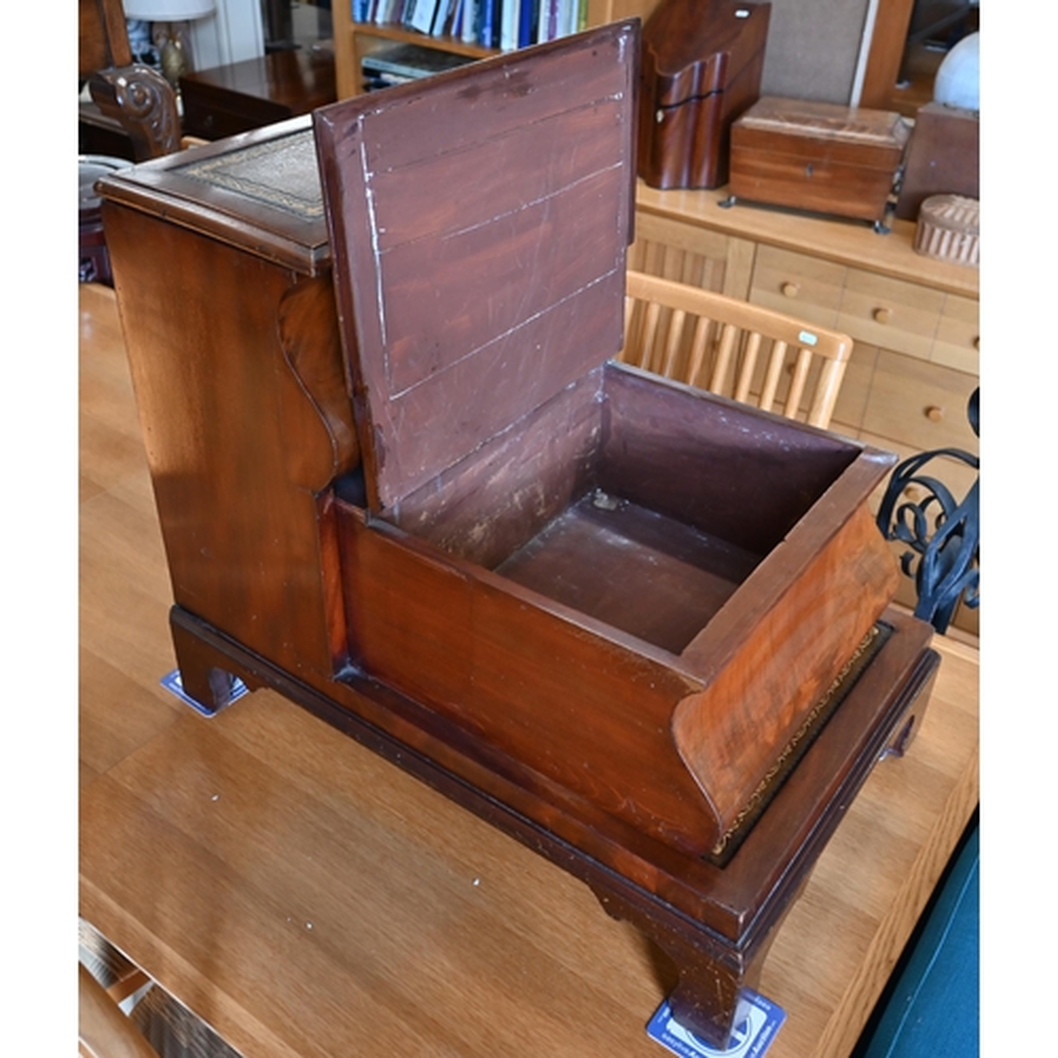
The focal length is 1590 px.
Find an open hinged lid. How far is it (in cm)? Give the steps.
Pixel: (479, 244)
Edges: (377, 511), (559, 41)
Span in the image = √((559 - 377)² + (511 - 41)²) = 504 px
Real span ≈ 42.0 cm
Depth = focal length × real span / span in the image = 1590 × 42.0 / 504 = 132.5 cm
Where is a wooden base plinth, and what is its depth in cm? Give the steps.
Pixel: (608, 849)
Edges: (189, 690), (824, 843)
Span in the image = √((824 - 189)² + (843 - 690)²) = 653 px
Real span ≈ 55.5 cm
Depth = focal length × real span / span in the image = 1590 × 55.5 / 653 = 135.1 cm
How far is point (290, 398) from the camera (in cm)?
129.8
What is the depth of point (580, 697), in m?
1.27
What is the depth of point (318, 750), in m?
1.59
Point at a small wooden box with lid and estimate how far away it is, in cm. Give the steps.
Pixel: (817, 157)
Edges: (731, 151), (900, 166)
Span in the image = √((900 - 731)² + (166 - 151)²) = 170 px
Real span ≈ 29.6 cm
Depth = focal length × real span / span in the image = 1590 × 29.6 / 170 = 276.8 cm
